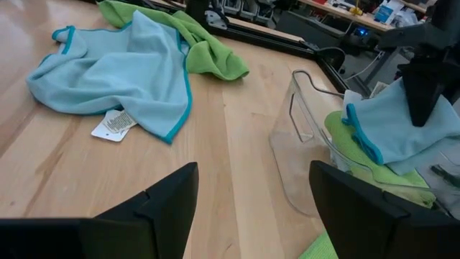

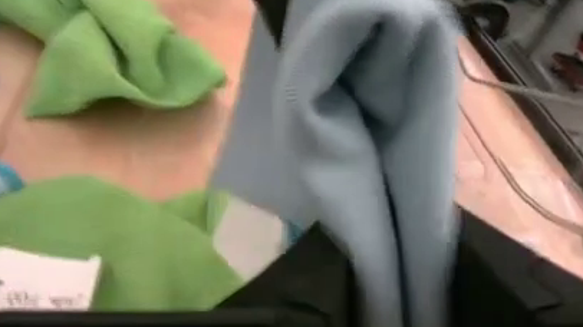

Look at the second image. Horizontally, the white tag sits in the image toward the left.
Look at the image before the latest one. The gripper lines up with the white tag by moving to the left.
